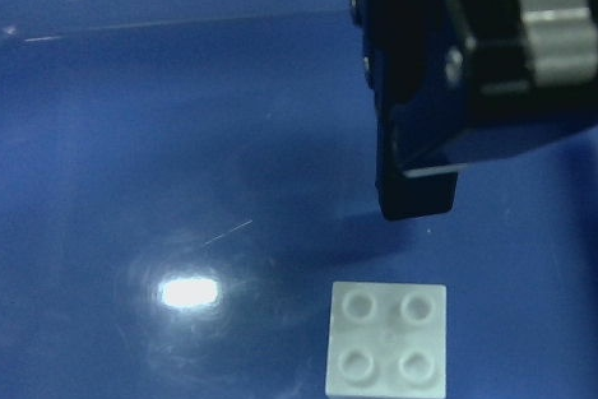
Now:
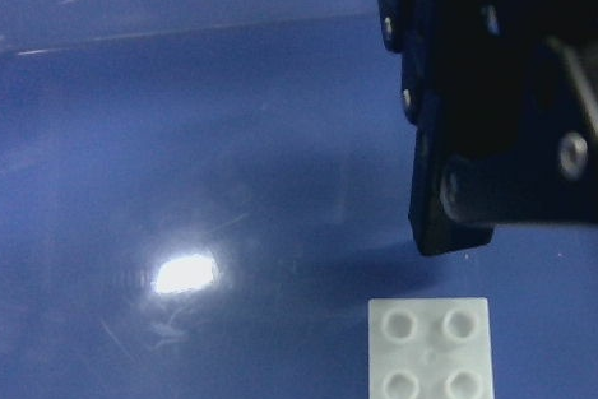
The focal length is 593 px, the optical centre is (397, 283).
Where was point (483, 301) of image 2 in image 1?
[441, 287]
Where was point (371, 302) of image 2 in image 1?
[335, 284]
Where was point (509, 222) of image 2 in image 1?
moved
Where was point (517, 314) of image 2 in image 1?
[475, 302]
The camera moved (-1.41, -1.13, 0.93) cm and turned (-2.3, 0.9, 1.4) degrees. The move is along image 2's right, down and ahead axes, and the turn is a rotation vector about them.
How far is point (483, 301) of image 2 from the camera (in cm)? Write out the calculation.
In image 1: (441, 287)
Lens distortion: small
With the camera's turn undone = (441, 287) rotated by (2.3, -0.9, -1.4) degrees = (431, 262)
Shift in x = 431 - 483 = -52 px
Pixels from centre = 431 - 397 = 34 px
Depth = (focal length * move right - pixels from centre * move ahead) / shift = (593 * (-1.41) - 34 * 0.93) / (-52) = (-836.13 - 31.62) / (-52) = -867.75 / (-52) = 16.7 cm
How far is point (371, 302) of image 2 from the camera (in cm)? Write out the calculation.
In image 1: (335, 284)
Lens distortion: small
With the camera's turn undone = (335, 284) rotated by (2.3, -0.9, -1.4) degrees = (325, 262)
Shift in x = 325 - 371 = -46 px
Pixels from centre = 325 - 397 = -72 px
Depth = (focal length * move right - pixels from centre * move ahead) / shift = (593 * (-1.41) - (-72) * 0.93) / (-46) = (-836.13 - (-66.96)) / (-46) = -769.17 / (-46) = 16.7 cm
